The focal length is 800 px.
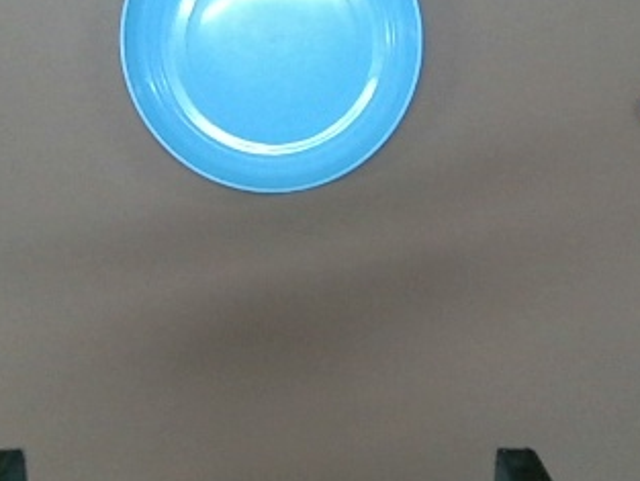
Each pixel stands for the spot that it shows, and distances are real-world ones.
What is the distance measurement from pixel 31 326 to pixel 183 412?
12.6 cm

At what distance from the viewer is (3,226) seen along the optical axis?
554 mm

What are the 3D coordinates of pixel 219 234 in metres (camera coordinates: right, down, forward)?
(-0.071, -0.005, 0.563)

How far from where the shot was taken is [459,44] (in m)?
0.537

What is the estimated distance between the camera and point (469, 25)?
534 mm

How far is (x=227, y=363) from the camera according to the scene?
0.587 meters

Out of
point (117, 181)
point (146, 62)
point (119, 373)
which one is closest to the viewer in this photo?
point (146, 62)

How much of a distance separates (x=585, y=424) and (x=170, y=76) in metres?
0.400

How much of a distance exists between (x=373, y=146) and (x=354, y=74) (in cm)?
5.2

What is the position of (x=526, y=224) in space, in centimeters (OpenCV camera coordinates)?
(14.8, -1.3, 57.2)

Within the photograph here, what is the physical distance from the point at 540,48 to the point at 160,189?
28.2 centimetres

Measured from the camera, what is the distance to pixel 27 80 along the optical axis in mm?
529

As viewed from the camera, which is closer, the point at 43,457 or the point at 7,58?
the point at 7,58

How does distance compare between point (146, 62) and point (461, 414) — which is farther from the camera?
point (461, 414)

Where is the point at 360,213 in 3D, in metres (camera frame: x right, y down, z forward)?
(0.029, -0.020, 0.564)

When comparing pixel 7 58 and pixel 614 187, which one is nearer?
pixel 7 58

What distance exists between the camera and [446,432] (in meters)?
0.609

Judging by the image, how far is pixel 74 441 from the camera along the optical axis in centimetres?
59.6

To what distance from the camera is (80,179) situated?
0.548 m

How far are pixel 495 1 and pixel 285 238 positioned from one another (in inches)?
8.67

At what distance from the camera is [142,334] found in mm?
578

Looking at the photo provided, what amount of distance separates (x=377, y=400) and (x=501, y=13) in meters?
0.293

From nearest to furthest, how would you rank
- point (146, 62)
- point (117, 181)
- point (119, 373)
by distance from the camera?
point (146, 62) → point (117, 181) → point (119, 373)
